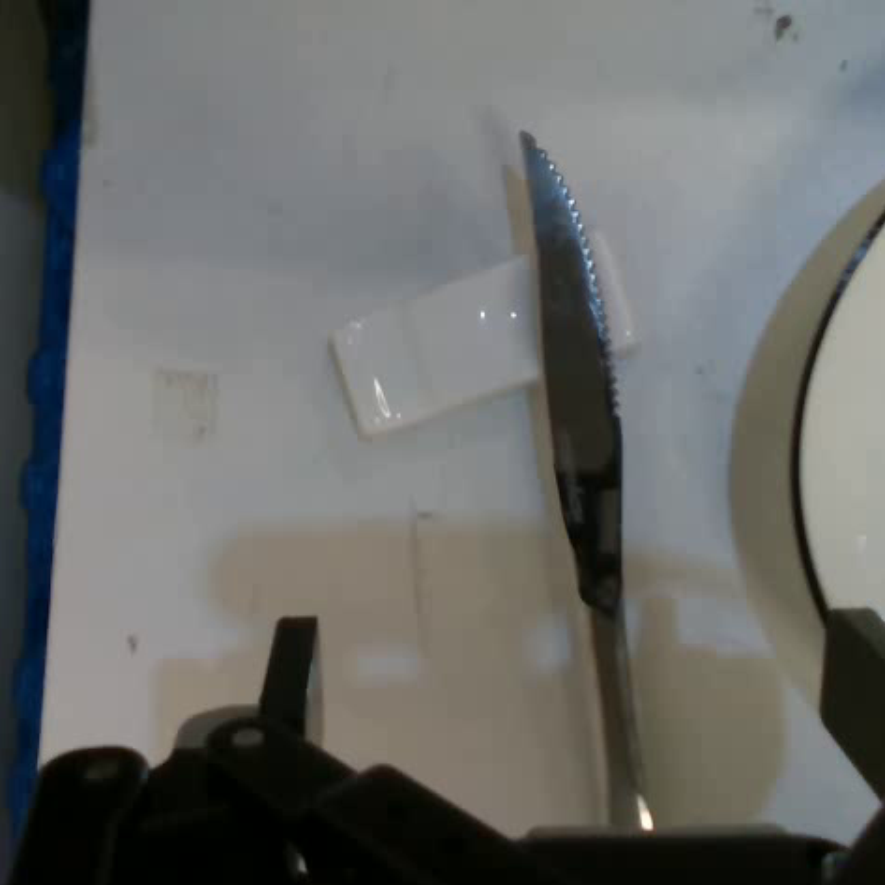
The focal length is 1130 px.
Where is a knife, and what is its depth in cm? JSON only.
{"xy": [575, 341], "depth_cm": 27.8}
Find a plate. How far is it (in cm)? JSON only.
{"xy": [874, 453], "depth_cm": 26.5}
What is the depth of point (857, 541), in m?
0.265
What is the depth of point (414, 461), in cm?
30.4
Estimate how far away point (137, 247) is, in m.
0.323
